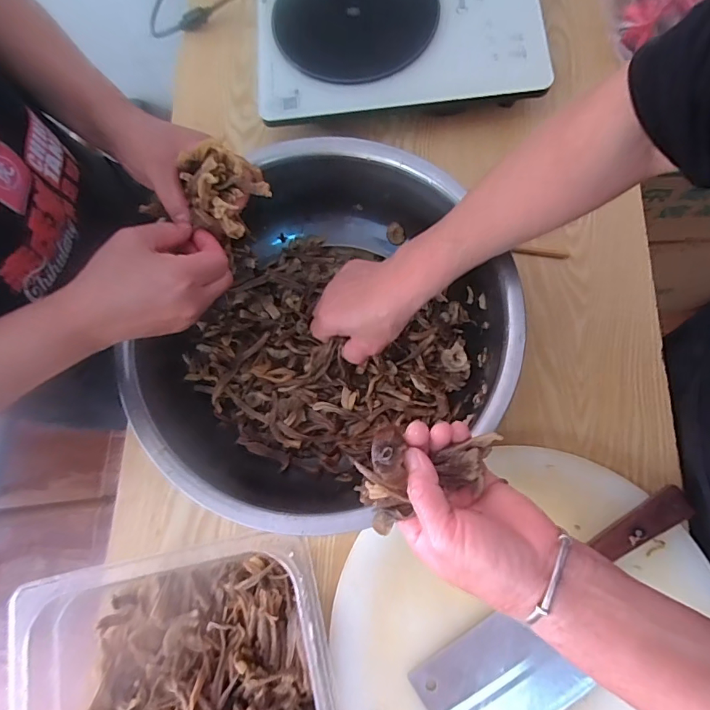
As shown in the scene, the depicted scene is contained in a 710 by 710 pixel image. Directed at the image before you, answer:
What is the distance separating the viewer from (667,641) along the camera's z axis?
246 millimetres

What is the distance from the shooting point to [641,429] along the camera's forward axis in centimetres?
47.0

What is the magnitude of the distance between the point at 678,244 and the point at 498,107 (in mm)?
623

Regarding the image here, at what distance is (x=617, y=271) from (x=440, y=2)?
0.394 m

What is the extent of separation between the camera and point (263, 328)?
1.657 feet

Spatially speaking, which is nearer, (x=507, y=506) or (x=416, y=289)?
(x=507, y=506)

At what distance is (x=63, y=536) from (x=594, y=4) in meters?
1.593

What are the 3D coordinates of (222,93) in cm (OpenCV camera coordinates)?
(-18.1, -35.5, 60.2)

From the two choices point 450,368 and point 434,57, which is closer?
point 450,368

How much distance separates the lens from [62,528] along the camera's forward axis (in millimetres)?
1225

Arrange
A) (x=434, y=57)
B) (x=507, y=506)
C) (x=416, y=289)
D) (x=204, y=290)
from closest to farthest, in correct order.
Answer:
(x=507, y=506) → (x=204, y=290) → (x=416, y=289) → (x=434, y=57)

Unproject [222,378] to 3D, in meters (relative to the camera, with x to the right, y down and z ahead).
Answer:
(-0.145, 0.025, 0.485)

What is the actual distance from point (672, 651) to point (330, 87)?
1.977ft

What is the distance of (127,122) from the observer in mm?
351

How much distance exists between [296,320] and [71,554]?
1.084m

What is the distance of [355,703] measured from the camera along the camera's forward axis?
1.334ft

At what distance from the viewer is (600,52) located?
56.0 cm

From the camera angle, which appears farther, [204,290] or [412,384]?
[412,384]

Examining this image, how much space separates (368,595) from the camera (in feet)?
1.398

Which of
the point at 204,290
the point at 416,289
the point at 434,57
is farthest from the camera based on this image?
the point at 434,57

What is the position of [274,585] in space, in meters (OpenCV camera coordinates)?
(-0.079, 0.228, 0.437)

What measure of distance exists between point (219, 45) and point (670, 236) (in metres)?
0.892

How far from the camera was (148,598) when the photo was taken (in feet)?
1.535
